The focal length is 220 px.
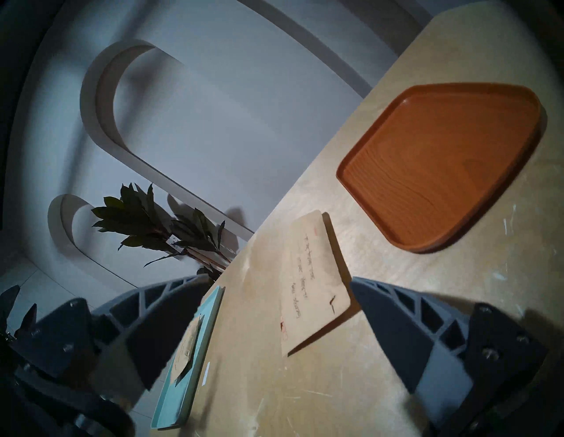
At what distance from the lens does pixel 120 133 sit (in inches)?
58.77

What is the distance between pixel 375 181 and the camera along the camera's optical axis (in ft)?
0.820

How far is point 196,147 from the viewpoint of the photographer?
156.7 centimetres

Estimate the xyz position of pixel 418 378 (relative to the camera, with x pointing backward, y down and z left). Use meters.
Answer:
(-0.061, 0.056, -0.048)

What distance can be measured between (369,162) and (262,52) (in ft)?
4.179

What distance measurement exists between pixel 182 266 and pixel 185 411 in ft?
5.935

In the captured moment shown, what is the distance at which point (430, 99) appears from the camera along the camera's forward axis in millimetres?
232

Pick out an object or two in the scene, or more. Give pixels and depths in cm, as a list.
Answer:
- orange-brown tray (442, 164): 17.1 cm
- envelope (311, 281): 21.4 cm

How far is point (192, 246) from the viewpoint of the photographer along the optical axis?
1481 mm

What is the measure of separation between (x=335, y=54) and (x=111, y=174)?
1.801 meters

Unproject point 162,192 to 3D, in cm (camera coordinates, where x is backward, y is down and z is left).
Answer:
(-150.0, -17.8, 84.8)

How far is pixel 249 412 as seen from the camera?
0.652ft

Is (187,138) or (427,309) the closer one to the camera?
(427,309)

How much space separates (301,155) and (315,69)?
585 mm

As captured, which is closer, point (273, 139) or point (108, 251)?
point (273, 139)

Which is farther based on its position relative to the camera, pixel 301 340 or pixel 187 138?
pixel 187 138

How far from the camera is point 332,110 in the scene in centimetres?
130.0

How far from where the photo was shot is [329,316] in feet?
0.581
